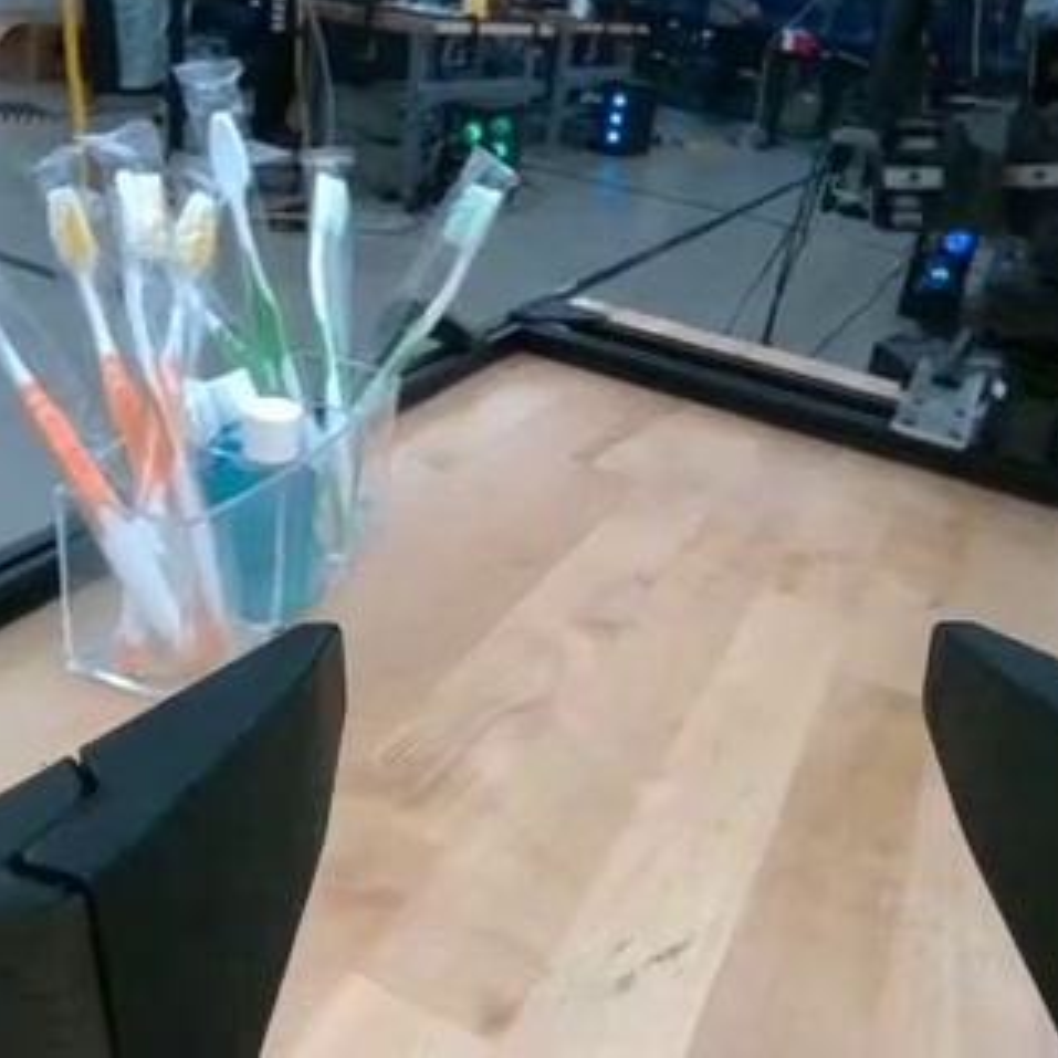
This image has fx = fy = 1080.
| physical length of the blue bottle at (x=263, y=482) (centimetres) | 8.9 |
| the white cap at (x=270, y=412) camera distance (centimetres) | 42.0 |
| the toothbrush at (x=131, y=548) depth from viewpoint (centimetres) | 38.4 |
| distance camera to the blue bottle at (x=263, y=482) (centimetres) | 41.0 |
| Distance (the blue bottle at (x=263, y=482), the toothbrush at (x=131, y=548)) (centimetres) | 5.4 |
